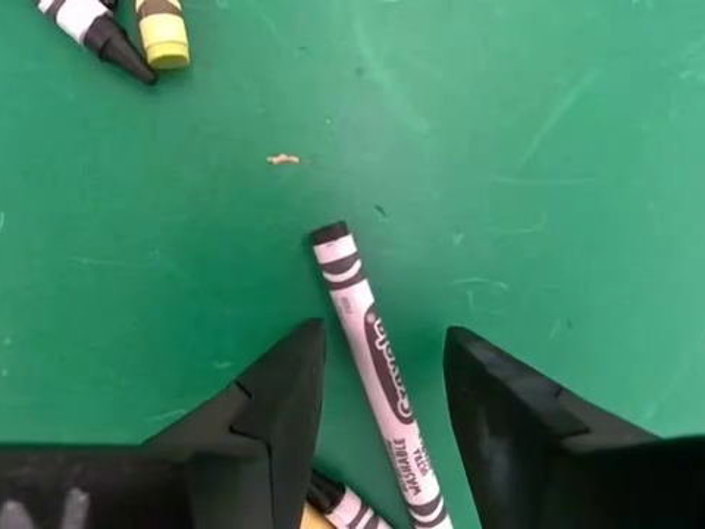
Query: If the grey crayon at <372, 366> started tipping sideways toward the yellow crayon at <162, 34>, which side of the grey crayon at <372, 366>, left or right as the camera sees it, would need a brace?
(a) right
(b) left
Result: (b)
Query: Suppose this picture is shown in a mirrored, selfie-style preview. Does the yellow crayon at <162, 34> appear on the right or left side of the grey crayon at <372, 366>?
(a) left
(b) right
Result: (b)
